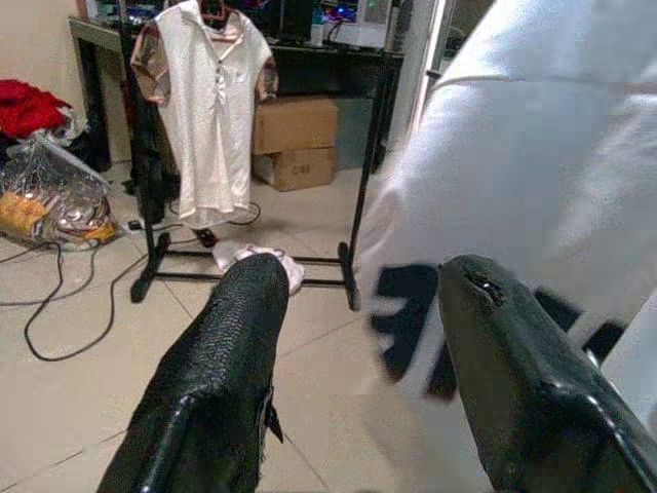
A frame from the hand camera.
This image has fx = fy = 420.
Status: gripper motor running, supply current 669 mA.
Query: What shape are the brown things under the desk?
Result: Rectangular, box-shaped
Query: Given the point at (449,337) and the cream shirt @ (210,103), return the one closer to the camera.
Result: The point at (449,337)
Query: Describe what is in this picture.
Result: A black two-fingered gripper points toward a clothing rack with a pale garment hanging on it, with a large blurry white material on the right and a desk, boxes, cables and a clear plastic bag in the background.
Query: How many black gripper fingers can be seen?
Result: Two
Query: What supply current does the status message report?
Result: 669 mA
